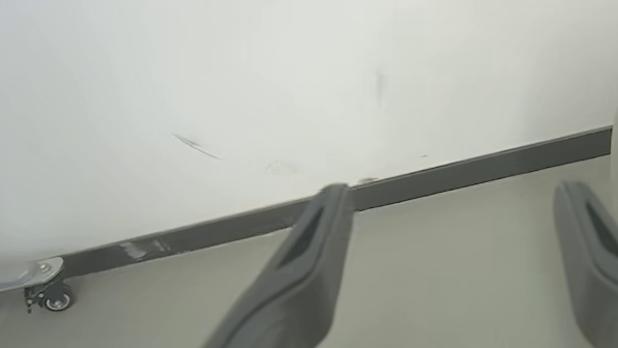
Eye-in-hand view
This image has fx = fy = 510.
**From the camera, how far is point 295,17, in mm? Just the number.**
595

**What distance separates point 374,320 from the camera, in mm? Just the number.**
617

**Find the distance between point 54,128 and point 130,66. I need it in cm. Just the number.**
16.0

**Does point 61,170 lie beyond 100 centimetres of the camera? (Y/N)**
N

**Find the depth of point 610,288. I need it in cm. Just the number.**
7.2

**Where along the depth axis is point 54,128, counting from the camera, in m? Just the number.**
0.756

